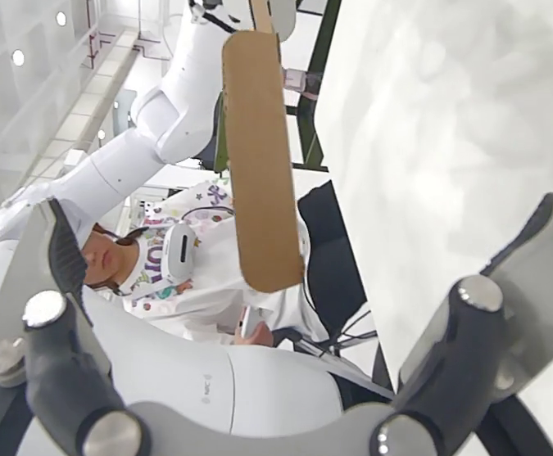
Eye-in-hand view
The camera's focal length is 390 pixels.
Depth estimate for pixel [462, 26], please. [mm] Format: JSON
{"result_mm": 325}

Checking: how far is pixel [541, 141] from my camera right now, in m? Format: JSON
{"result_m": 0.252}

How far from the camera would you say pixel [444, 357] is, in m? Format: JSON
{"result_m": 0.071}

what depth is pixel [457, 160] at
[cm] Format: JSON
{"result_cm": 34.4}

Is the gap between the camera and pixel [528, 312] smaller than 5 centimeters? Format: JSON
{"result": false}

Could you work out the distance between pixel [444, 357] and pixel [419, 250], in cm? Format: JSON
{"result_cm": 36.4}

